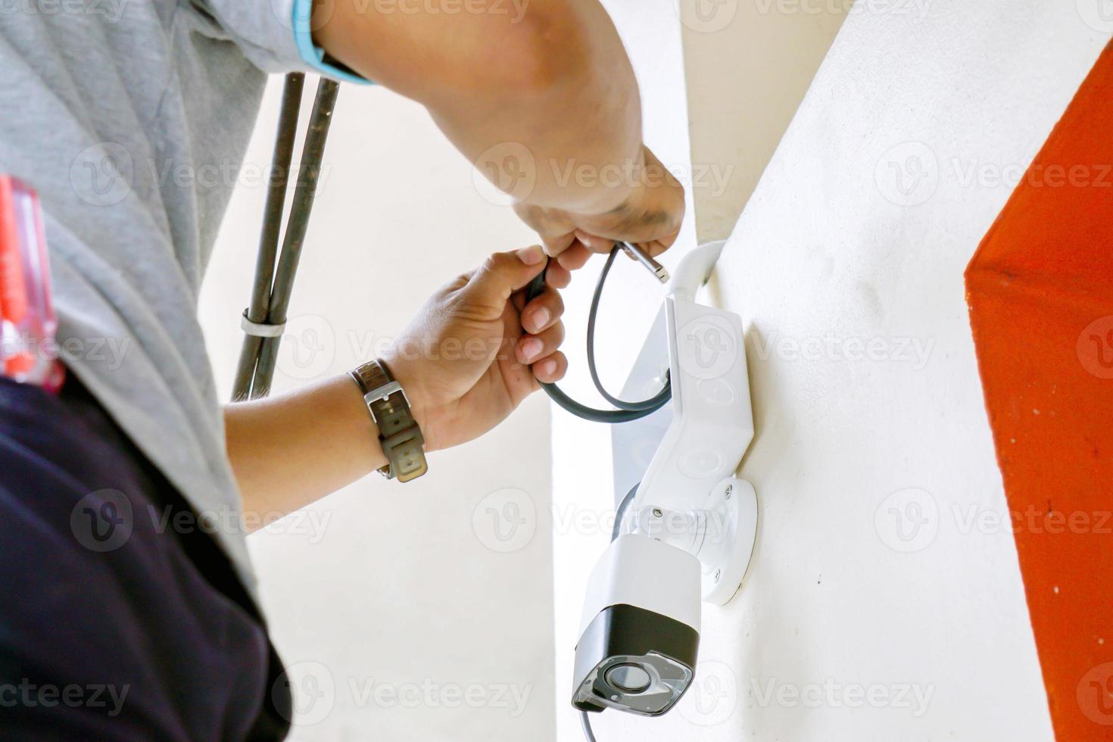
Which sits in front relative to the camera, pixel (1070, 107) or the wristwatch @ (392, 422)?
pixel (1070, 107)
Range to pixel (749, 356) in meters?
approximately 0.588 m
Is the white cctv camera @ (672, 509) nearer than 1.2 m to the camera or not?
yes
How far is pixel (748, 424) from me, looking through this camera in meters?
approximately 0.564 m
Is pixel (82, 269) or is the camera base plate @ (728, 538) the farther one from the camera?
the camera base plate @ (728, 538)
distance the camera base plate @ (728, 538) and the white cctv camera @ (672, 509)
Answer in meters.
approximately 0.034 m
